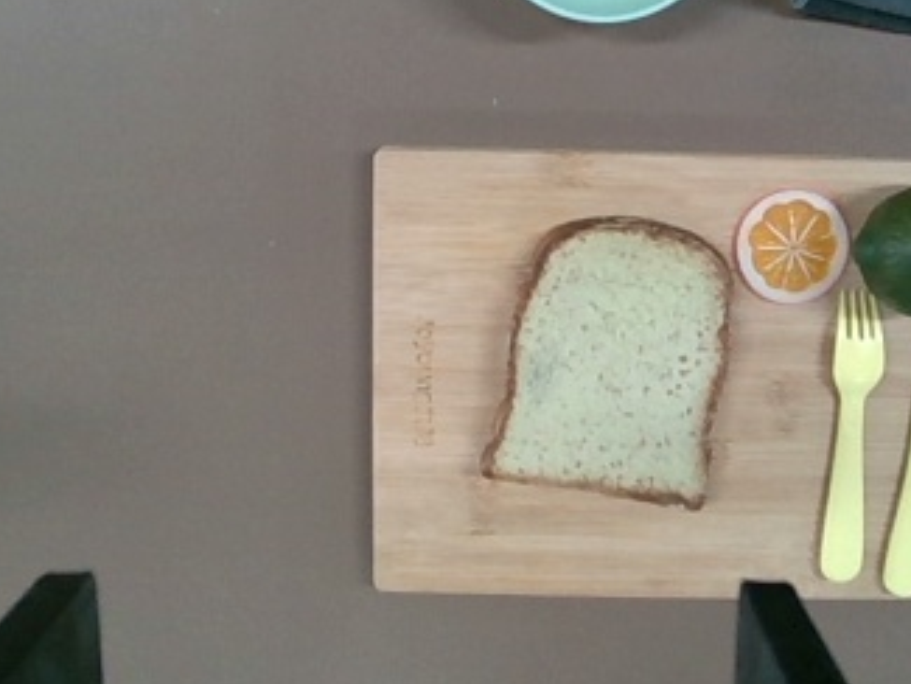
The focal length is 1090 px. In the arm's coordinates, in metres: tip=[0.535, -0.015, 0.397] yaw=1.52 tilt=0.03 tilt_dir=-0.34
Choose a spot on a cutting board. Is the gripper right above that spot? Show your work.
Cutting board: at (466, 220)
Going straight down, the gripper lands at: (477, 221)
Error right in the picture: about -0.005 m
Error up in the picture: about 0.001 m
Picture right, in the arm's axes = (cos(yaw), sin(yaw)) = (cos(1.52), sin(1.52)) = (0.051, 0.999)
Picture up, in the arm's axes = (-sin(yaw), cos(yaw)) = (-0.999, 0.051)
Move = error right * picture right + error up * picture up = -0.005 * (0.051, 0.999) + 0.001 * (-0.999, 0.051) = (-0.001, -0.005) m
Target = tip + move = (0.535, -0.015) + (-0.001, -0.005) = (0.534, -0.020) m
Distance to move = sqrt((-0.001)^2 + (-0.005)^2) = 0.005 m
Lined up (within 0.02 m)? 0.005 < 0.02, so yes
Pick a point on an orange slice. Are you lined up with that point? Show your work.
Orange slice: at (794, 234)
Going straight down, the gripper lands at: (477, 221)
Error right in the picture: about 0.159 m
Error up in the picture: about -0.008 m
Picture right, in the arm's axes = (cos(yaw), sin(yaw)) = (cos(1.52), sin(1.52)) = (0.051, 0.999)
Picture up, in the arm's axes = (-sin(yaw), cos(yaw)) = (-0.999, 0.051)
Move = error right * picture right + error up * picture up = 0.159 * (0.051, 0.999) + (-0.008) * (-0.999, 0.051) = (0.016, 0.158) m
Target = tip + move = (0.535, -0.015) + (0.016, 0.158) = (0.551, 0.143) m
Distance to move = sqrt(0.016^2 + 0.158^2) = 0.159 m
Lined up (within 0.02 m)? 0.159 >= 0.02, so no
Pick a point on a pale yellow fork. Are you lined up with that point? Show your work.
Pale yellow fork: at (859, 368)
Going straight down, the gripper lands at: (477, 221)
Error right in the picture: about 0.193 m
Error up in the picture: about -0.077 m
Picture right, in the arm's axes = (cos(yaw), sin(yaw)) = (cos(1.52), sin(1.52)) = (0.051, 0.999)
Picture up, in the arm's axes = (-sin(yaw), cos(yaw)) = (-0.999, 0.051)
Move = error right * picture right + error up * picture up = 0.193 * (0.051, 0.999) + (-0.077) * (-0.999, 0.051) = (0.087, 0.189) m
Target = tip + move = (0.535, -0.015) + (0.087, 0.189) = (0.622, 0.174) m
Distance to move = sqrt(0.087^2 + 0.189^2) = 0.208 m
Lined up (within 0.02 m)? 0.208 >= 0.02, so no
